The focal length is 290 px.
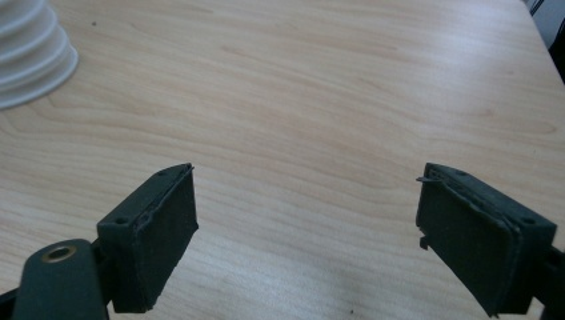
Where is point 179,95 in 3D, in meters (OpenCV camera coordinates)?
(-0.072, -0.045, 0.203)

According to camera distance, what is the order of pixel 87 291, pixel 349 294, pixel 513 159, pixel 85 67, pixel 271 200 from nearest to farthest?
pixel 87 291
pixel 349 294
pixel 271 200
pixel 513 159
pixel 85 67

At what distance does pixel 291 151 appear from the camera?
0.18 meters

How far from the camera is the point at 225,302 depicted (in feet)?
0.41

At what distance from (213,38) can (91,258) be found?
0.23 metres

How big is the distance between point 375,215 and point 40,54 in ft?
0.75

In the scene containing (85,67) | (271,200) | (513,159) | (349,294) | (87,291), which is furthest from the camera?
(85,67)

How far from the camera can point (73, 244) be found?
63mm

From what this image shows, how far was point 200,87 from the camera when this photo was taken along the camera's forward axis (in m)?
0.21

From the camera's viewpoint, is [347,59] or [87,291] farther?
[347,59]

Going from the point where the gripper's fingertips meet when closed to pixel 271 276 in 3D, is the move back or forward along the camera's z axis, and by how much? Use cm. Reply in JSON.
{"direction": "forward", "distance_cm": 2.0}

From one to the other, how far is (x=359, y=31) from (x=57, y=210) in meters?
0.27

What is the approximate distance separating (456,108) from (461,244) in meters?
0.17

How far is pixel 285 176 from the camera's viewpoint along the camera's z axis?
0.545ft

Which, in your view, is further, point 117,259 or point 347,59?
point 347,59

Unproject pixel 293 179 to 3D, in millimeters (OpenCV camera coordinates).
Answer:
(7, 11, 165)

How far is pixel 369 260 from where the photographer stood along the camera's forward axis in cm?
13.9

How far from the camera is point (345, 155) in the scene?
178 millimetres

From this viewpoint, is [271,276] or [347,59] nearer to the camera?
[271,276]

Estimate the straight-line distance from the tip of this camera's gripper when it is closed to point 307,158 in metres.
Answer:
0.06

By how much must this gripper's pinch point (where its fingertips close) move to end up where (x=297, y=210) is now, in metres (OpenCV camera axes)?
(0.000, 0.020, 0.041)

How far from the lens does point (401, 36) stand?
268 millimetres

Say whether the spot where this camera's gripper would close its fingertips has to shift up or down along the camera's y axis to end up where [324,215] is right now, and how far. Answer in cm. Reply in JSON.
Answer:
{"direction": "down", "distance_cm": 2.3}

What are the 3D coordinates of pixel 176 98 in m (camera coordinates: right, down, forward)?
(-0.073, -0.043, 0.201)

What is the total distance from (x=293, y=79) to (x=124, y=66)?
130mm

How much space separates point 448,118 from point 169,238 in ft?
0.66

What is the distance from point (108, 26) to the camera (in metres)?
0.25
